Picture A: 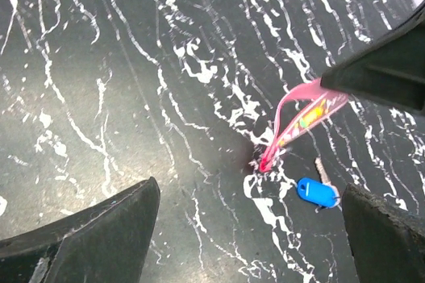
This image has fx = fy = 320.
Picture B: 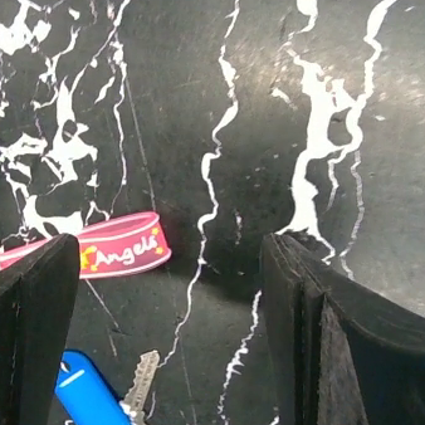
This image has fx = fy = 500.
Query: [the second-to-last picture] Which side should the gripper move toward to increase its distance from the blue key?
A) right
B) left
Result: B)
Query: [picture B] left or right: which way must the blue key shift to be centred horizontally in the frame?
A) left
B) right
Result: B)
